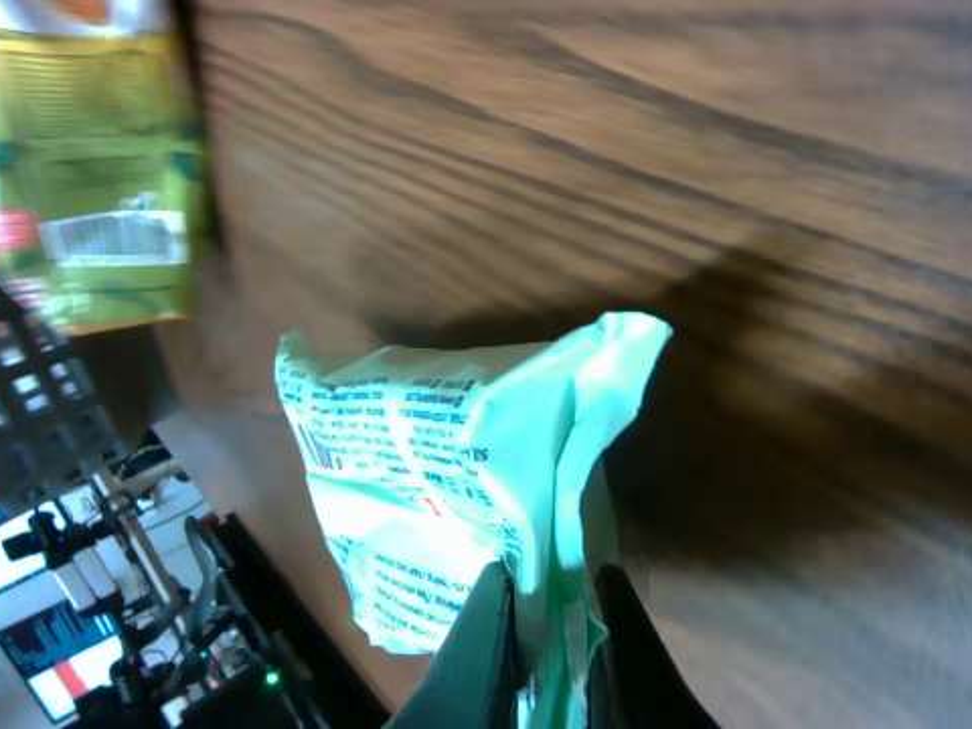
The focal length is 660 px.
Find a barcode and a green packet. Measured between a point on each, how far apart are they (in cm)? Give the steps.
Barcode: pixel (128, 235), depth: about 21.9 cm
Green packet: pixel (65, 118), depth: about 18.1 cm
Gap across the image: about 2.6 cm
Depth gap = 21.9 - 18.1 = 3.8 cm
Total distance = sqrt(gap across the image^2 + depth gap^2) = sqrt(2.6^2 + 3.8^2) = 4.6 cm
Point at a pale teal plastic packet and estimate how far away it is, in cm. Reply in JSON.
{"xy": [426, 428], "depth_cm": 10.8}
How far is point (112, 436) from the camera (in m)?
0.442
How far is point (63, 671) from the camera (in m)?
2.585
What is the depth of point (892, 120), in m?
0.068
